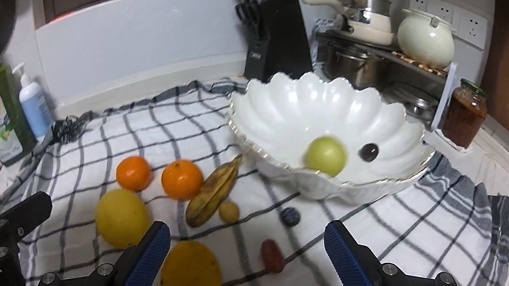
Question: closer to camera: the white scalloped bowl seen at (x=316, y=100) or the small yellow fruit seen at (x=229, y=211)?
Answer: The small yellow fruit.

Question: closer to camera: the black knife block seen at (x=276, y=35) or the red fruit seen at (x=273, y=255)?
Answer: The red fruit.

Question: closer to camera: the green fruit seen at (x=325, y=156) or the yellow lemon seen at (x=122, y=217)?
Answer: The yellow lemon.

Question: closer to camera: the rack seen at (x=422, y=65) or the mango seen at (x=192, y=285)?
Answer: The mango.

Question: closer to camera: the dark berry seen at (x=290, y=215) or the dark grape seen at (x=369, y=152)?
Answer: The dark berry.

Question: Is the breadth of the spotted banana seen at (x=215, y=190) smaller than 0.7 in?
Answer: Nope.

